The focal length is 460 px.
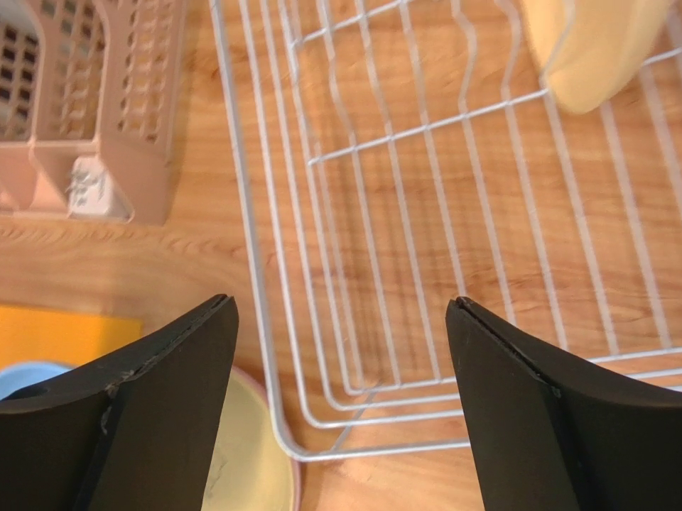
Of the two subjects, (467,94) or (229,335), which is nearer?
(229,335)

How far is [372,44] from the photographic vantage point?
15.82 inches

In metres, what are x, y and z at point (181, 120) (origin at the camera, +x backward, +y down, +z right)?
(-0.468, -0.139, -0.164)

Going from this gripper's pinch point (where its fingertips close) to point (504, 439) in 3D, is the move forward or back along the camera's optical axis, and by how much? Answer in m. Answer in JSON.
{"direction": "back", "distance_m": 0.054}

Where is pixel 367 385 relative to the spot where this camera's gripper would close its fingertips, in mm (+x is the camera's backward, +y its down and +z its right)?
(-230, 91, 23)

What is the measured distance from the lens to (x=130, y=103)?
0.418 metres

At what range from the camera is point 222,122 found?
0.450 m

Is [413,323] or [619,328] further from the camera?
[413,323]

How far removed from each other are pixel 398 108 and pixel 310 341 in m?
0.214

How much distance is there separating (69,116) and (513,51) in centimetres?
41.3

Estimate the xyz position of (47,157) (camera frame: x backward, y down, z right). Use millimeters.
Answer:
(-425, -92, -276)

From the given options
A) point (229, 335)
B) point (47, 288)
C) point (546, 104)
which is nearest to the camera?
point (229, 335)

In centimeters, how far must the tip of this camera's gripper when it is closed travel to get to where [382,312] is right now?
23.5

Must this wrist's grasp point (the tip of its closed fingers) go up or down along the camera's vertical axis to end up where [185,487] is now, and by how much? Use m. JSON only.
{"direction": "down", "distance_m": 0.037}

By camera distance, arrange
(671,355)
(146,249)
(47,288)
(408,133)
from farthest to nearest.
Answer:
(47,288), (146,249), (408,133), (671,355)

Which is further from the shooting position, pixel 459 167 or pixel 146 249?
pixel 146 249

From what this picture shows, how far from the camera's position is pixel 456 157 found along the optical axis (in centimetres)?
36.9

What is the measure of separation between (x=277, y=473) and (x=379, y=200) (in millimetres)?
247

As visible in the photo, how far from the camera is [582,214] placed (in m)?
0.334

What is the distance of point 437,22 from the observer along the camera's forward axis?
15.07 inches

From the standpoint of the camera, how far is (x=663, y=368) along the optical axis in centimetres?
30.8

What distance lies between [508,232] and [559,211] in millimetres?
39

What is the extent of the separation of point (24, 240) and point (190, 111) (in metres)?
0.266

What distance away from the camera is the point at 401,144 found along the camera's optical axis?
38.6 centimetres

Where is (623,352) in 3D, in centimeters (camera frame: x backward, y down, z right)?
(-31.8, 6.8, 19.7)

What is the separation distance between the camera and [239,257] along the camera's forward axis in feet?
1.416

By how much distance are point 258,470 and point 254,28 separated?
414 millimetres
